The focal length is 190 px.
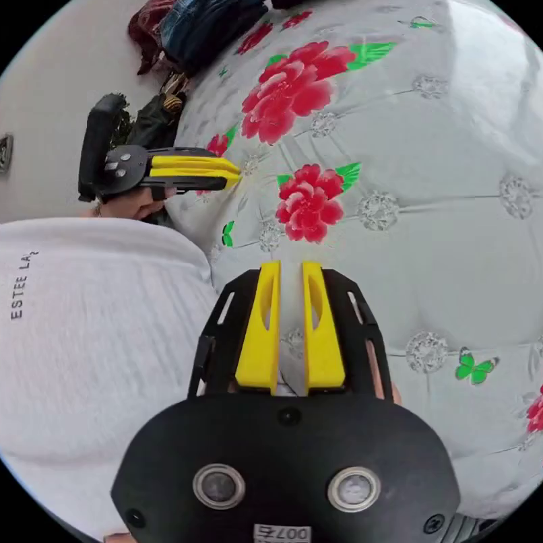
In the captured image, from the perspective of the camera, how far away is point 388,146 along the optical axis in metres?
0.118

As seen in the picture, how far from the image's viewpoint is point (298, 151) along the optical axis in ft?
0.596

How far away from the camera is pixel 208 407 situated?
0.153 feet

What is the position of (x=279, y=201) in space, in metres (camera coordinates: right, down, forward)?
(0.009, -0.077, 0.201)

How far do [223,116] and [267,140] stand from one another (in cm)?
21.6

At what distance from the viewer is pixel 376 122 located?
0.119 meters

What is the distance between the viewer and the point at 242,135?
0.849 ft

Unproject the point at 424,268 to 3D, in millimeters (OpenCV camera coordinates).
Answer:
(110, -2, 110)

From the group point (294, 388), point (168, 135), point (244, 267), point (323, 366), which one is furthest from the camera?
point (168, 135)

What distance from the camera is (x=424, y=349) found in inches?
4.35

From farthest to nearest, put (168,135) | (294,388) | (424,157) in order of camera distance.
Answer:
(168,135) > (294,388) > (424,157)

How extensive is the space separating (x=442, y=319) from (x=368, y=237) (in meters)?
0.087

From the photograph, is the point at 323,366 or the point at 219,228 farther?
the point at 219,228

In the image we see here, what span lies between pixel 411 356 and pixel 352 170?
0.166 m

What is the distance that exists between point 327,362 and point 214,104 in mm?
577

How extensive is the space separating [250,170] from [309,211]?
0.122 m

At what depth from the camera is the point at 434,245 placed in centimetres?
10.5

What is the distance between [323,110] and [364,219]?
0.133 m

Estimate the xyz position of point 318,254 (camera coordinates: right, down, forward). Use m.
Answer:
(0.044, -0.016, 0.171)

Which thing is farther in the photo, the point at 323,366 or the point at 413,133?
the point at 413,133

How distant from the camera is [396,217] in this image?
0.401ft

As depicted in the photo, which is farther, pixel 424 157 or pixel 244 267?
pixel 244 267

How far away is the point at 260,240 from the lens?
223 millimetres
